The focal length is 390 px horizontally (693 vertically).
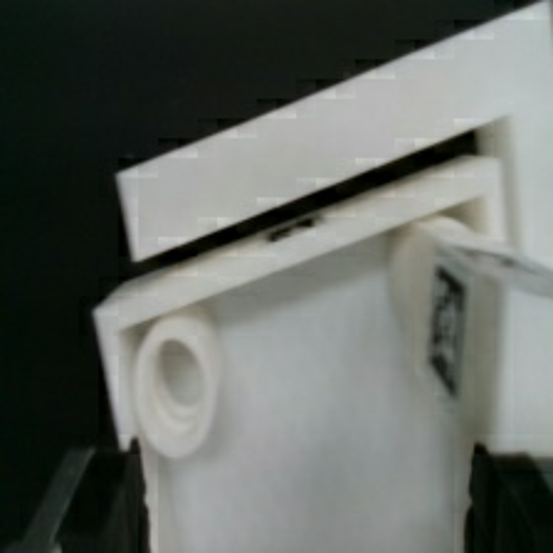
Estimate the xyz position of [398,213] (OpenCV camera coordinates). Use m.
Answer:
(0.047, -0.013, 0.156)

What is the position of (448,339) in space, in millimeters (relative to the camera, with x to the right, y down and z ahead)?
(54, 12, 127)

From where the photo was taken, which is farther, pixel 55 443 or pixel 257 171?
pixel 55 443

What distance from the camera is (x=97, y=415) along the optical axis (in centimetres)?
19.3

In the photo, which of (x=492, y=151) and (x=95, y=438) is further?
(x=95, y=438)

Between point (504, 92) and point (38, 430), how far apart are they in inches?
8.90

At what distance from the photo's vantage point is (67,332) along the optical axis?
0.188 meters

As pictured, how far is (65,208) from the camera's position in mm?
182

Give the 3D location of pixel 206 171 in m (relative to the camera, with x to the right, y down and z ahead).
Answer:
(-0.029, -0.022, 0.153)

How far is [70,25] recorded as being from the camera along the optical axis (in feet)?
0.570

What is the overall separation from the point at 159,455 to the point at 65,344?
0.181 feet

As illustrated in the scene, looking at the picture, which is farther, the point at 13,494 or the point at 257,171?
the point at 13,494

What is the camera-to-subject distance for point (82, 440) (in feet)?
0.636

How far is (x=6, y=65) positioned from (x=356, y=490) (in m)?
0.199

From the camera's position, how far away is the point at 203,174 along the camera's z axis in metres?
0.153

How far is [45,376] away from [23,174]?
55 millimetres

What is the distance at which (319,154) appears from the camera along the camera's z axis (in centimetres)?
15.2

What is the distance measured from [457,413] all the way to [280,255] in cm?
7.2

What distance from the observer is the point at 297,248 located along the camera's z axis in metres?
0.157

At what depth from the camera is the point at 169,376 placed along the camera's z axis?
7.13 inches
